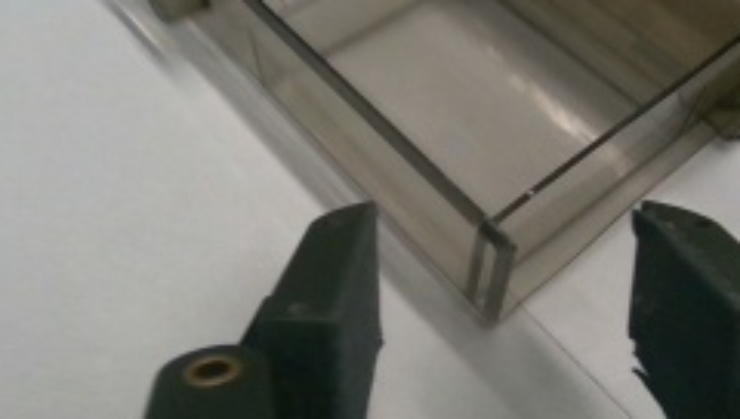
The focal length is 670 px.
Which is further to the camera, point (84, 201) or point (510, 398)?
point (84, 201)

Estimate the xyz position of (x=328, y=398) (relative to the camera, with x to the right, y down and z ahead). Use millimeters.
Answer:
(-4, 20, 71)

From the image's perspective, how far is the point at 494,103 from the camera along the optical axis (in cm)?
16.0

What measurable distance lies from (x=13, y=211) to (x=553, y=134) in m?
0.12

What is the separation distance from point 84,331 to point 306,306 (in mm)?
75

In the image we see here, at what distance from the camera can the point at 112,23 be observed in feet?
0.59

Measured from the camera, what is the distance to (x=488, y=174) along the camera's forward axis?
148 mm

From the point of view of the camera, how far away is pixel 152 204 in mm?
146

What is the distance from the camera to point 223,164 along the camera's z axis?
15.2 cm

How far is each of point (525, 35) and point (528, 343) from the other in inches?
3.43

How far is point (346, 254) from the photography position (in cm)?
8.3

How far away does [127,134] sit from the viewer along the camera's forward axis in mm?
157

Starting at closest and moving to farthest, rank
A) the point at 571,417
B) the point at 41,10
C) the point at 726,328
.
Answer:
1. the point at 726,328
2. the point at 571,417
3. the point at 41,10

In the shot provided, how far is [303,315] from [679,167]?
112 mm

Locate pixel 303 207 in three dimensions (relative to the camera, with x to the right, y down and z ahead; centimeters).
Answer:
(-1.3, 0.0, 14.5)

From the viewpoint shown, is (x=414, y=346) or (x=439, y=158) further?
(x=439, y=158)

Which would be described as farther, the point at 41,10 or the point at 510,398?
the point at 41,10

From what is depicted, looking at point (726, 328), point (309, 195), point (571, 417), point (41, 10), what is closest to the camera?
point (726, 328)

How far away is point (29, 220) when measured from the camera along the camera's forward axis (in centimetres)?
14.5

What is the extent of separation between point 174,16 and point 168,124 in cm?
2.5

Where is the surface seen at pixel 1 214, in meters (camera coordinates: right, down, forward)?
(-0.075, 0.001, 0.146)

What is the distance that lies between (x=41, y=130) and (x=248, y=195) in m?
0.05

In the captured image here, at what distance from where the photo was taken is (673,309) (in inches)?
3.20
